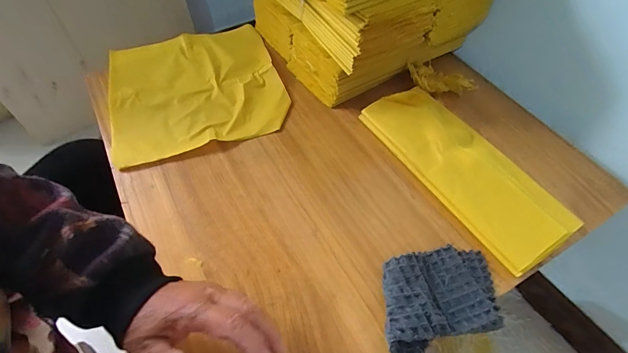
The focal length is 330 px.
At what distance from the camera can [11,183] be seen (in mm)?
284

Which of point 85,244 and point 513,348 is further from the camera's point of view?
point 513,348

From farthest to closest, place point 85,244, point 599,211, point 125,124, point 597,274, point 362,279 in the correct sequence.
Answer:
point 597,274 → point 125,124 → point 599,211 → point 362,279 → point 85,244

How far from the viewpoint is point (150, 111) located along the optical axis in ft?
1.832

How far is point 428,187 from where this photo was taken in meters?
0.475

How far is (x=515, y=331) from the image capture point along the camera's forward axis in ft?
2.608

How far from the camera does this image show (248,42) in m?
0.676

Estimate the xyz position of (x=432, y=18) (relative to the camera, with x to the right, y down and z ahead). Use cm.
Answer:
(18.2, -24.2, 51.0)

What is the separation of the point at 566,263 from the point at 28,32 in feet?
4.714

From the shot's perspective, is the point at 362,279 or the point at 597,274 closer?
the point at 362,279

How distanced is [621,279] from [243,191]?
78.7 centimetres

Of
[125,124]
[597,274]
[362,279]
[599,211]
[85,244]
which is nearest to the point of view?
[85,244]

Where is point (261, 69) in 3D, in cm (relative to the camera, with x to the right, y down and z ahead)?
(-9.6, -19.7, 61.0)

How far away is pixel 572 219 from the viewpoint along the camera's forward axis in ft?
1.403

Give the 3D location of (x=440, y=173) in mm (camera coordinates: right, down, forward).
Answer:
(181, -4, 475)

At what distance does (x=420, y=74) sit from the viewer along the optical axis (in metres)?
0.591

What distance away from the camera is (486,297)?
1.290 feet

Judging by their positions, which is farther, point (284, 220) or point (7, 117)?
point (7, 117)

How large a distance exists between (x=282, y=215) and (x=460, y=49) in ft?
1.848

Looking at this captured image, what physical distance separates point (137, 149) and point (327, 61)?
32.5 cm

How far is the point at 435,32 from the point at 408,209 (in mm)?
300

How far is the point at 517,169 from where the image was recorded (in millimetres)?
476

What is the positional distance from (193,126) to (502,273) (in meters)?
0.489
